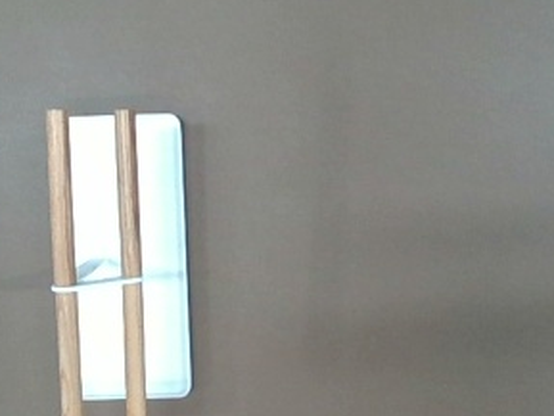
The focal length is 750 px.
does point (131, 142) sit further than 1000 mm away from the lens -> no
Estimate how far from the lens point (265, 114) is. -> approx. 629 mm
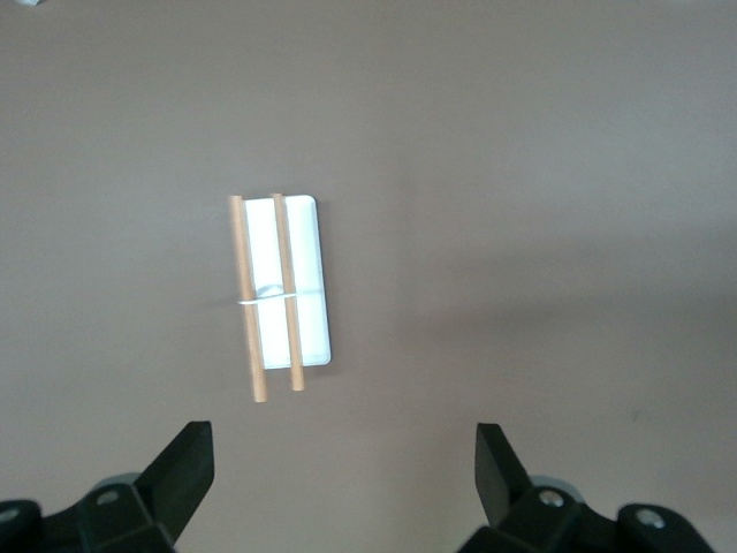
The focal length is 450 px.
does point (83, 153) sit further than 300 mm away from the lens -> yes
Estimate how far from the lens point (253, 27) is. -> approx. 602 mm
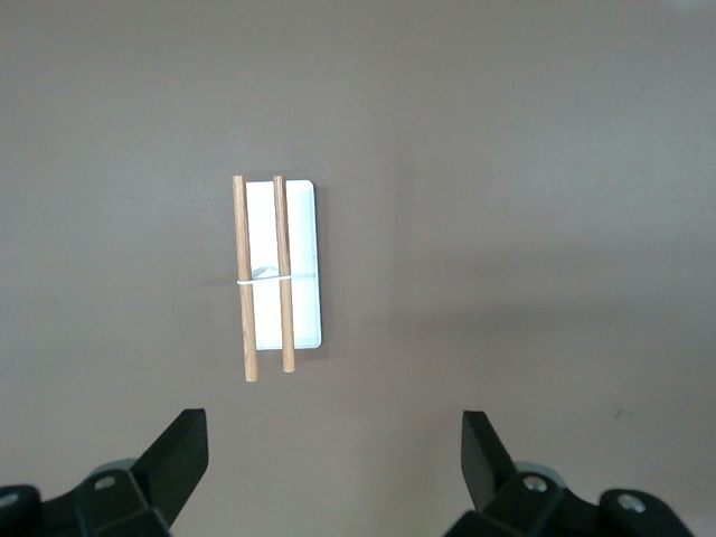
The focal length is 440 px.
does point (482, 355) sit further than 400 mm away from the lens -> yes
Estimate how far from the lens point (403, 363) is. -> approx. 644 mm
